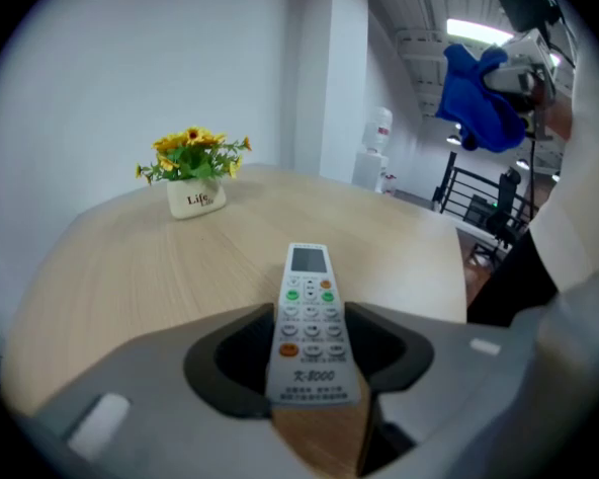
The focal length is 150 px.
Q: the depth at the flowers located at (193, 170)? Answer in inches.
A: 9.1 inches
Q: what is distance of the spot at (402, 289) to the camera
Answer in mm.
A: 161 millimetres
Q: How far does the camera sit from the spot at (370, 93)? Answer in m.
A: 1.273 metres
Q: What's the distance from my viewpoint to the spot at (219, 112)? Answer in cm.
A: 58.2 centimetres
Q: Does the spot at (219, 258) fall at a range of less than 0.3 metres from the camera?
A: yes
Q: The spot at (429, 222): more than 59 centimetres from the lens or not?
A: no
